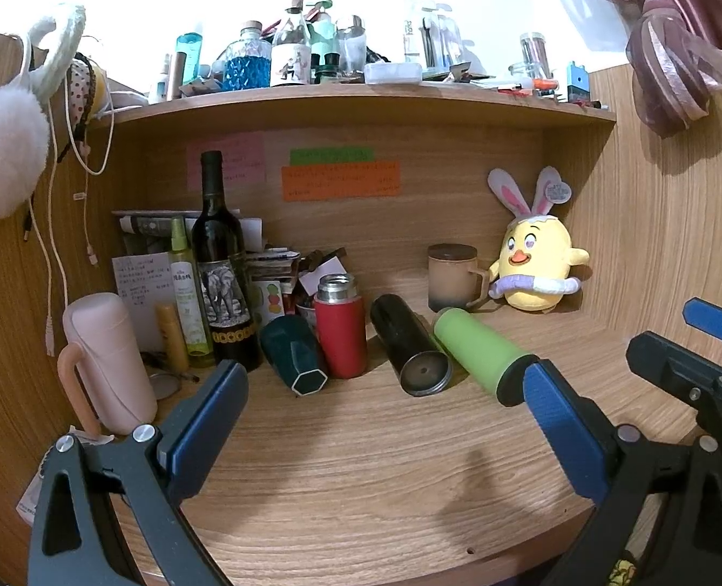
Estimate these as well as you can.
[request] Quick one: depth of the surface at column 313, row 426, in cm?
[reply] approx. 33.5 cm
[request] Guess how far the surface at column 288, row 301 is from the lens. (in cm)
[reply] approx. 49.9 cm
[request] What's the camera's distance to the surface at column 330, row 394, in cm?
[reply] approx. 39.2 cm
